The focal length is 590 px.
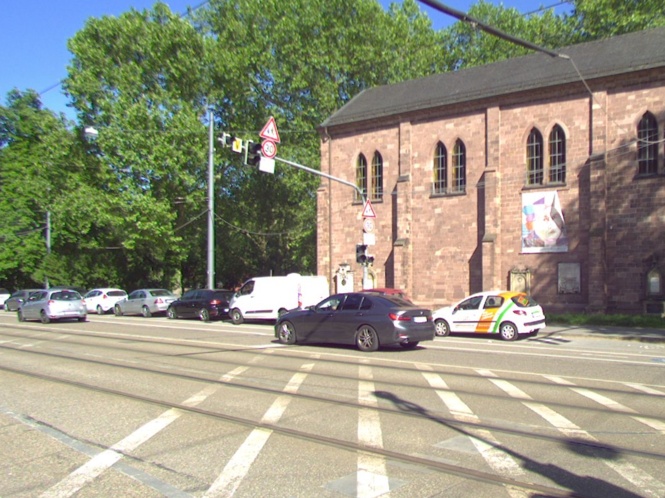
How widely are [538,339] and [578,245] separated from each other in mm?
7122

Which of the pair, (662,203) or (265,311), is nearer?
(662,203)

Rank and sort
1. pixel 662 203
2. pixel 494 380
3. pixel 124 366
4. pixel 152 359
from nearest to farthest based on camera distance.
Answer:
1. pixel 494 380
2. pixel 124 366
3. pixel 152 359
4. pixel 662 203

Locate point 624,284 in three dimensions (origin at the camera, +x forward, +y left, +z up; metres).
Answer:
(21.61, -11.40, -1.34)

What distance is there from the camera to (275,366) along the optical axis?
38.8 feet

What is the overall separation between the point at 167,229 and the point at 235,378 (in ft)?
114

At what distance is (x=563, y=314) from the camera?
22.9m

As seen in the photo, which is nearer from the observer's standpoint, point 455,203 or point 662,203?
point 662,203

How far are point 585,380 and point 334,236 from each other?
72.4ft

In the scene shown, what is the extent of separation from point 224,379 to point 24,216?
5447 centimetres

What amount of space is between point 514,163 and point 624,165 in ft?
15.0

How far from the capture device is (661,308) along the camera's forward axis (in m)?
20.6

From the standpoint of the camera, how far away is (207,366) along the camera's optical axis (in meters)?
12.0

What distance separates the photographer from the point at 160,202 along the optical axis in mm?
46542

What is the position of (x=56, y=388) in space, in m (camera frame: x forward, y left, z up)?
(9.56, 4.18, -2.10)

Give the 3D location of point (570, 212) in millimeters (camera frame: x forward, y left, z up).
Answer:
(23144, -9770, 1503)

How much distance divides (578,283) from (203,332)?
14.9 m

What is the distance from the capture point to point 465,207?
26097 mm

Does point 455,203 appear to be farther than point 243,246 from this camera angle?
No

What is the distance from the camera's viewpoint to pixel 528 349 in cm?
1530

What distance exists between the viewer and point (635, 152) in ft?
71.2

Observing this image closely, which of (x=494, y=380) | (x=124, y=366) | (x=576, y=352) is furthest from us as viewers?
(x=576, y=352)

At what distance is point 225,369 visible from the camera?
11270 mm
